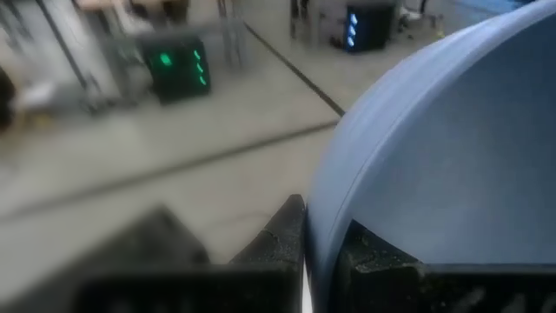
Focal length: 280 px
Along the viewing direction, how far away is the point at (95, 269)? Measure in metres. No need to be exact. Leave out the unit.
0.7
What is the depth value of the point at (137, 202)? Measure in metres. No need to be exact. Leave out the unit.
1.6
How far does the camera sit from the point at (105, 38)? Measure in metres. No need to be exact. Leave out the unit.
2.2
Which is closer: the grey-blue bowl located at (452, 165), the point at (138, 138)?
grey-blue bowl located at (452, 165)
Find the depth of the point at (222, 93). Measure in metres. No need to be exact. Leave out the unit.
2.5
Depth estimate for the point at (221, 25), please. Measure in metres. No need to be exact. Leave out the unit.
2.5
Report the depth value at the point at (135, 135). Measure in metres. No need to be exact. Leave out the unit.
2.1
